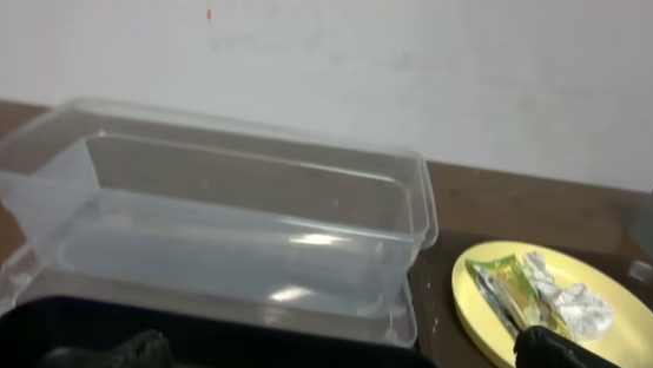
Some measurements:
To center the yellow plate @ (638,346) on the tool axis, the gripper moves 25.5 centimetres to the right and 17.3 centimetres down.
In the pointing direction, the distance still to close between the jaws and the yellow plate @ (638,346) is 17.1 centimetres.
